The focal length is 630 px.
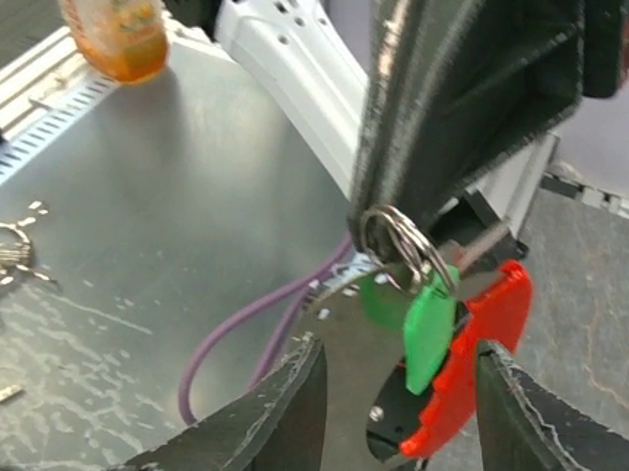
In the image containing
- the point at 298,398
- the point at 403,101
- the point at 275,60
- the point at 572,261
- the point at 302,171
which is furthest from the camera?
the point at 302,171

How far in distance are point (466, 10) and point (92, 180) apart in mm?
557

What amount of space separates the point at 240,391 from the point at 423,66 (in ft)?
1.28

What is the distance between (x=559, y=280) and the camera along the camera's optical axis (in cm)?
55.8

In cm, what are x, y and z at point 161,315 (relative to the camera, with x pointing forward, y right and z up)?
(53.8, -12.3, -6.7)

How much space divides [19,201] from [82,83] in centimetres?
17.6

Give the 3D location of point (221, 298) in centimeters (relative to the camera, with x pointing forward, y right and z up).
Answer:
(54.8, -7.7, -5.4)

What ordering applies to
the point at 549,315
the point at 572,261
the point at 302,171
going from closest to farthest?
the point at 549,315, the point at 572,261, the point at 302,171

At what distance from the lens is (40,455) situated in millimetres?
463

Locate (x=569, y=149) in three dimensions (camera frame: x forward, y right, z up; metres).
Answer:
(0.680, 0.286, 0.097)

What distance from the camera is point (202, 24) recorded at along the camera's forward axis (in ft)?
1.44

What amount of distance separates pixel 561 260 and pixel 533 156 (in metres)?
0.14

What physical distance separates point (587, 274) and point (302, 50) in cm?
33.5

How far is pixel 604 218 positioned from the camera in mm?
609

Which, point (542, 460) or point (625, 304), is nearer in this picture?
point (542, 460)

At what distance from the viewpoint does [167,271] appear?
568 mm

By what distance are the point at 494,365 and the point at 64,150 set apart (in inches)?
24.63

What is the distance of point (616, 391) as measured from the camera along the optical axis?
481mm

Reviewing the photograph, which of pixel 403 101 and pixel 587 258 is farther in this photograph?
pixel 587 258

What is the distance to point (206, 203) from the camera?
0.62m

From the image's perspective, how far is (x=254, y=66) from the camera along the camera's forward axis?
0.45 meters

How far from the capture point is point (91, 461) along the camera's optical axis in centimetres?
45.9

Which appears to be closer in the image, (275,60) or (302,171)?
(275,60)
